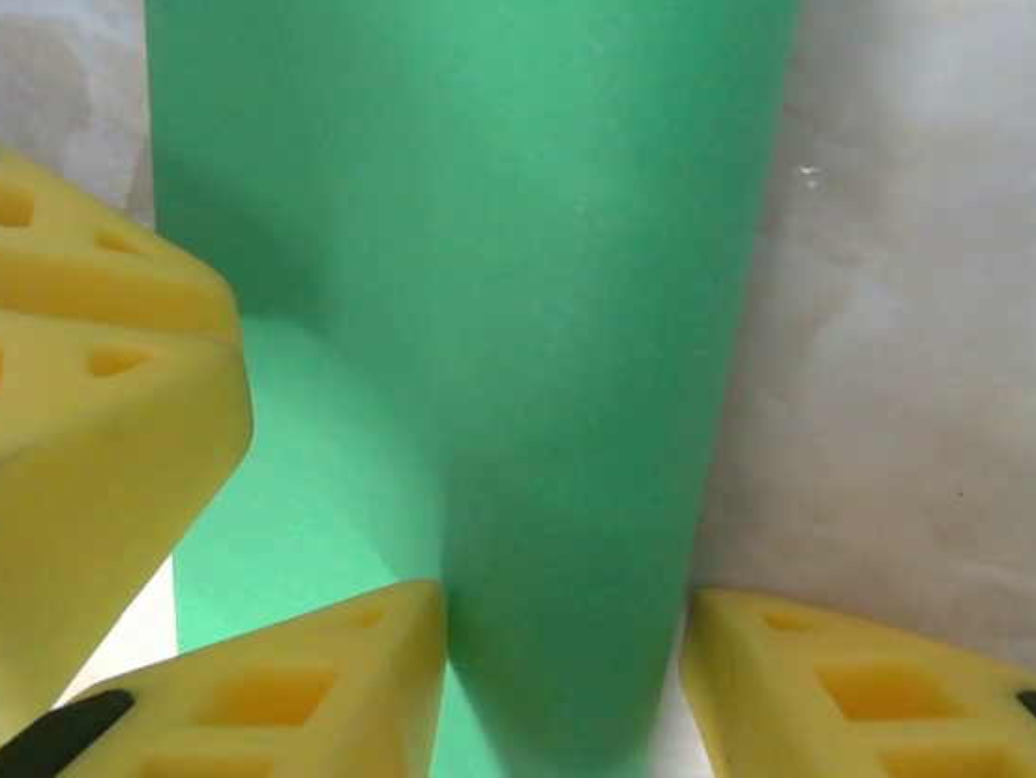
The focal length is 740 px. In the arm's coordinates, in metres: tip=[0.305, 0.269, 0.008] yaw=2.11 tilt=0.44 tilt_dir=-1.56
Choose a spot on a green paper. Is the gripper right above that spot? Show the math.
Green paper: pixel (463, 113)
Going straight down, the gripper lands at: (578, 614)
Error right in the picture ≈ -0.012 m
Error up in the picture ≈ 0.061 m
Picture right, in the arm's axes = (cos(yaw), sin(yaw)) = (cos(2.11), sin(2.11)) = (-0.513, 0.858)
Picture up, in the arm's axes = (-sin(yaw), cos(yaw)) = (-0.858, -0.513)
Move = error right × picture right + error up × picture up = -0.012 × (-0.513, 0.858) + 0.061 × (-0.858, -0.513) = (-0.046, -0.042) m
New position = tip + move = (0.305, 0.269) + (-0.046, -0.042) = (0.259, 0.227) m
Distance to move = √((-0.046)² + (-0.042)²) = 0.062 m
Lined up (within 0.02 m)? 0.062 ≥ 0.02, so no
